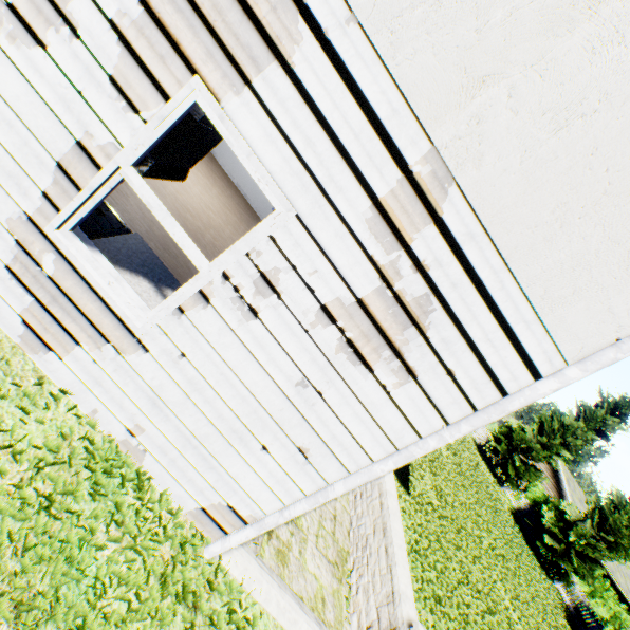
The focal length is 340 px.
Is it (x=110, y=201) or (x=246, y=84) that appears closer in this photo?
(x=246, y=84)

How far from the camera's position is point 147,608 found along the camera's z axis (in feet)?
8.38

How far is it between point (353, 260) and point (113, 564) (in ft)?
9.22

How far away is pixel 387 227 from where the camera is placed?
225 cm

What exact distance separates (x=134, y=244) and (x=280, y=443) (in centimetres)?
241

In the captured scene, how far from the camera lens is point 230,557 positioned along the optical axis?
339 centimetres

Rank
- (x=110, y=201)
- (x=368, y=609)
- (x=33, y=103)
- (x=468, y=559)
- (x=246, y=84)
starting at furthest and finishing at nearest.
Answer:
(x=468, y=559), (x=110, y=201), (x=368, y=609), (x=33, y=103), (x=246, y=84)

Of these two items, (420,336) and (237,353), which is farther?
(237,353)

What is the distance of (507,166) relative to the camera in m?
2.06

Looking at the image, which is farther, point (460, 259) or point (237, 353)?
point (237, 353)

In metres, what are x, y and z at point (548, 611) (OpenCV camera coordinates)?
(10.42, 13.23, 15.75)

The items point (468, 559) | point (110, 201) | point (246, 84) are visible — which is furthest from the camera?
point (468, 559)

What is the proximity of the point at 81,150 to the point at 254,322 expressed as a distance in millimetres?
1673

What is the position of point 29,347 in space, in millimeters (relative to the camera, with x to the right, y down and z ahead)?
(-2419, 267, 2822)

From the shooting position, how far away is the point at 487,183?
210 cm

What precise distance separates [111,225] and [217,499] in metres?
2.78

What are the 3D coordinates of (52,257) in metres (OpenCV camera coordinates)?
(-2.01, -0.45, 2.54)

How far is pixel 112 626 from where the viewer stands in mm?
2327

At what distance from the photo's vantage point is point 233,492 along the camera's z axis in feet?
10.2

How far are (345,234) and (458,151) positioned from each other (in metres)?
0.84

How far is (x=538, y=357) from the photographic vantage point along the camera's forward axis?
2.44m

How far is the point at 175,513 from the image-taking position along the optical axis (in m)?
3.14

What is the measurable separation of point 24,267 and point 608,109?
407 centimetres
